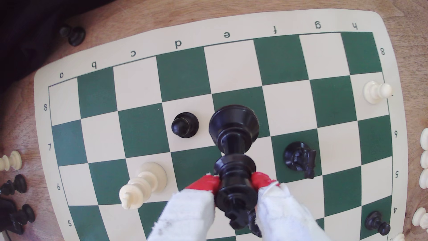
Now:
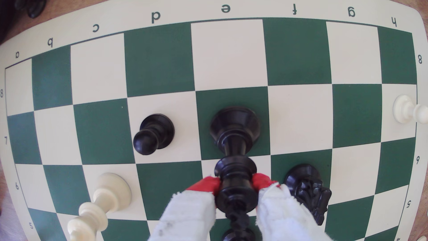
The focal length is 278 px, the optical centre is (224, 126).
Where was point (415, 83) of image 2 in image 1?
[381, 71]
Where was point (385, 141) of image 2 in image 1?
[361, 119]
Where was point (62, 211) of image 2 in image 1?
[104, 203]
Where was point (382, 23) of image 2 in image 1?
[344, 28]
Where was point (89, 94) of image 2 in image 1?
[131, 103]
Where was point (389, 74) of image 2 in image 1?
[355, 66]
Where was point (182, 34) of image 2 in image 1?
[198, 55]
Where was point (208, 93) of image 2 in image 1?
[220, 94]
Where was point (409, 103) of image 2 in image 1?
[375, 86]
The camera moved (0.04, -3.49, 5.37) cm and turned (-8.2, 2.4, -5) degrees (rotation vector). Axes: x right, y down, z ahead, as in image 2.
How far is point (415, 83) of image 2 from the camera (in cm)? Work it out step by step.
In image 1: (381, 71)
Lens distortion: too large to triangulate
Depth by eye ≈ 14.3 cm
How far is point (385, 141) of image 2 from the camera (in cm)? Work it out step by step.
In image 1: (361, 119)
Lens distortion: too large to triangulate
Depth by eye ≈ 15.0 cm
